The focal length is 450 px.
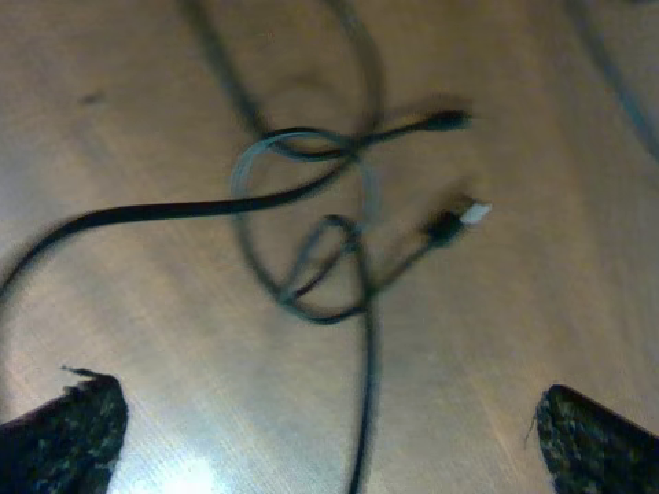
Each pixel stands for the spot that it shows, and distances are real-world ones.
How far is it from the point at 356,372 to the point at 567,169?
6.05 inches

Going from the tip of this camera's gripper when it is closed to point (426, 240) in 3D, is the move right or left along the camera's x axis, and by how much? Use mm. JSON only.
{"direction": "right", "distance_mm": 46}

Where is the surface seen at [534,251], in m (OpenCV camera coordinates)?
(0.111, 0.003, 0.237)

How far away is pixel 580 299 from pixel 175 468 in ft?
0.769

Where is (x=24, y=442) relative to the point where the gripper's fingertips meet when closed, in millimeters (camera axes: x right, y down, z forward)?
(-47, -5, -29)

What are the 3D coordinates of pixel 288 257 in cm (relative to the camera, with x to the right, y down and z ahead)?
(-1.8, 0.5, 20.3)

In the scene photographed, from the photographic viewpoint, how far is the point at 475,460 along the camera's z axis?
0.852 ft

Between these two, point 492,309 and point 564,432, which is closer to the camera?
point 564,432

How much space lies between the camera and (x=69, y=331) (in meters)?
0.186

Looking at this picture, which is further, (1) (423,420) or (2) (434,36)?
(1) (423,420)

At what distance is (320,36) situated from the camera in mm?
184

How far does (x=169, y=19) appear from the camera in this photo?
6.68 inches

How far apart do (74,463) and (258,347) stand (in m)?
0.131

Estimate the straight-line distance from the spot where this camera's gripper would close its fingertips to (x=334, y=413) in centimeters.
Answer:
14.2

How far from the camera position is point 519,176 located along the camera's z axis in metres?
0.225

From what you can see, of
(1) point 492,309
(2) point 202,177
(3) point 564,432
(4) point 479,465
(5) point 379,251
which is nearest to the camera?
(3) point 564,432

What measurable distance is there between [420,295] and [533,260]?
0.068m

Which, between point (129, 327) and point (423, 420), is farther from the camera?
point (423, 420)

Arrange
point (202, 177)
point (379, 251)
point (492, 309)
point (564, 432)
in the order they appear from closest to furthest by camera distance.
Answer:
point (564, 432) < point (202, 177) < point (379, 251) < point (492, 309)

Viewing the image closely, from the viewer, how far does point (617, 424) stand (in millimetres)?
74

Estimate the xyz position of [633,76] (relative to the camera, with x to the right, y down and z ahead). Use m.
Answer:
(0.161, -0.090, 0.229)

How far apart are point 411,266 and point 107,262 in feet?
0.446

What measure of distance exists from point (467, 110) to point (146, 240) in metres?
0.156

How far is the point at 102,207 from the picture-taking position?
179 mm

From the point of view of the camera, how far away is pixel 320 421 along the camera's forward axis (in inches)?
8.92

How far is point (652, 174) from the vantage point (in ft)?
0.811

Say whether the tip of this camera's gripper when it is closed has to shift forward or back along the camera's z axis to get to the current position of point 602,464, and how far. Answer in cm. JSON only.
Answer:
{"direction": "back", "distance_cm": 2.0}
